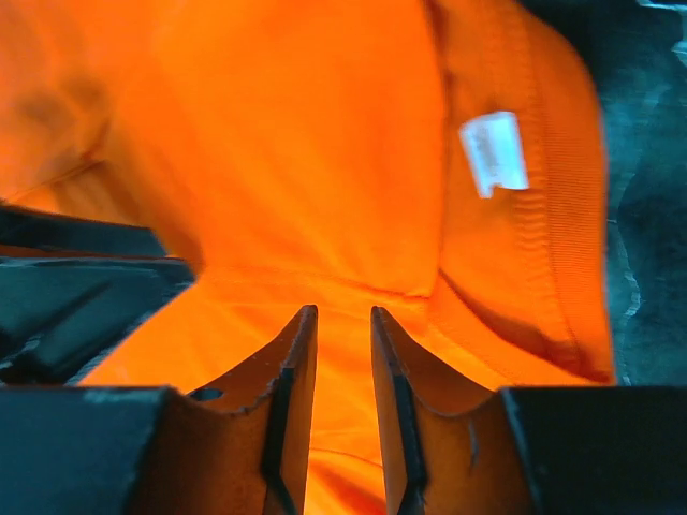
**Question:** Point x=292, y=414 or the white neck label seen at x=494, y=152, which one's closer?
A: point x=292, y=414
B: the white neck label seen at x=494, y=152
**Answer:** A

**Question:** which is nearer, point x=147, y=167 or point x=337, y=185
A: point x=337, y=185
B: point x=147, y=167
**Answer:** A

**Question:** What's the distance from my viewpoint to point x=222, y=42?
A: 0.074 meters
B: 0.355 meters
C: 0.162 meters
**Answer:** C

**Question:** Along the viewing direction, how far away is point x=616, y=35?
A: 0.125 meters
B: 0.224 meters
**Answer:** A

